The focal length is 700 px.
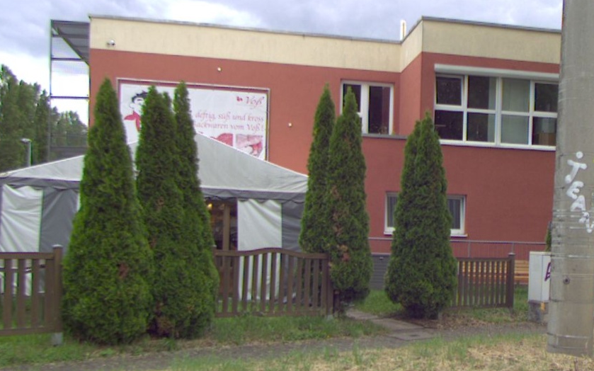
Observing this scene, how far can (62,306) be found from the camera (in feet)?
27.8

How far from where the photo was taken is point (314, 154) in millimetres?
11026

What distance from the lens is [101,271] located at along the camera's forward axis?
8.37 m

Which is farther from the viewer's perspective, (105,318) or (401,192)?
(401,192)

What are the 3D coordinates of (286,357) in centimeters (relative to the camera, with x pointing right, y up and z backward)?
(-11, -174, -736)

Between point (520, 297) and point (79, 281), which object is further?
point (520, 297)

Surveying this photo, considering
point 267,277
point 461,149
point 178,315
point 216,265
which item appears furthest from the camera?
point 461,149

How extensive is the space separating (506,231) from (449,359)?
12104mm

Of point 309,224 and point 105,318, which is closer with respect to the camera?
point 105,318

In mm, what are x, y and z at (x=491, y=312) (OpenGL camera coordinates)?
(3464, -2176, -12113)

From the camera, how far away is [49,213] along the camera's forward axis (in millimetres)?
12219

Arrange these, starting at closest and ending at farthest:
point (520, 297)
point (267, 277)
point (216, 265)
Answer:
point (216, 265) → point (267, 277) → point (520, 297)

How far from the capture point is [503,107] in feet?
62.6

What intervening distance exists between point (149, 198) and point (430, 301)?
470 cm

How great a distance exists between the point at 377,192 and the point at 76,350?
11383 millimetres

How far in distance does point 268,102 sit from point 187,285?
40.6ft

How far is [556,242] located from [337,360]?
9.41 ft

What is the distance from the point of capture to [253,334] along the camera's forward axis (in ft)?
30.8

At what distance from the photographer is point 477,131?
19.2 m

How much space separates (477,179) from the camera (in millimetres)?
18644

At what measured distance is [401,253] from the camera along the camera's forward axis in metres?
11.5

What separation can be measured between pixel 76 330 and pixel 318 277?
3.50m

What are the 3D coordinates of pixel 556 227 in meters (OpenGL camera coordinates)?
(3.01, -0.46, -7.84)
